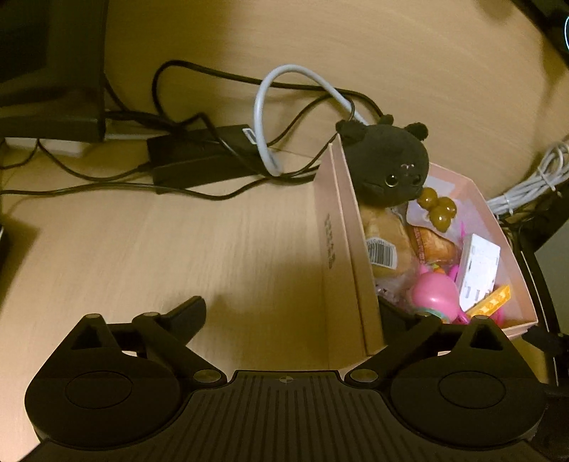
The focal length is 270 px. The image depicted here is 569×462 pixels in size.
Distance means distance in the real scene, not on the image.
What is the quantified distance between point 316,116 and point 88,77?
23.1 cm

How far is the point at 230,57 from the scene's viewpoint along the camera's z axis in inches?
8.85

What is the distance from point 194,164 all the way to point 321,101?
0.148 m

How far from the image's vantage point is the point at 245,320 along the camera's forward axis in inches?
7.20

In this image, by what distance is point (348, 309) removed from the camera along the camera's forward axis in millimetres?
154

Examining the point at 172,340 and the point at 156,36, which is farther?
the point at 156,36

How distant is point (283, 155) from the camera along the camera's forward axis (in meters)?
0.301

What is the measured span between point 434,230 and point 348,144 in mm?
126

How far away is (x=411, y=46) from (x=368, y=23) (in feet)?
0.163

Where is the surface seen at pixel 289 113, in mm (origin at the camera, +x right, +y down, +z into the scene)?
(4, -134, 274)

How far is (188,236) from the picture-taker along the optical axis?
0.699 feet

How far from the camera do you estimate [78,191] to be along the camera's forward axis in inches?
8.23

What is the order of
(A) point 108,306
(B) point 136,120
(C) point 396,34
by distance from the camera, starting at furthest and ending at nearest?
(B) point 136,120 → (C) point 396,34 → (A) point 108,306

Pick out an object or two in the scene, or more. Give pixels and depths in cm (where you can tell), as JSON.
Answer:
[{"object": "power adapter", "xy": [199, 160], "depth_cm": 23.2}, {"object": "monitor stand", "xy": [50, 146]}]

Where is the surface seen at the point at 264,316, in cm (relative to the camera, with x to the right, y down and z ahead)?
(-1.6, 5.9, 18.8)

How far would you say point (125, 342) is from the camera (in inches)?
3.13

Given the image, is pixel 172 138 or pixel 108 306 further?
pixel 172 138

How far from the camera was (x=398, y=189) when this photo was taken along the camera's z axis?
199 millimetres
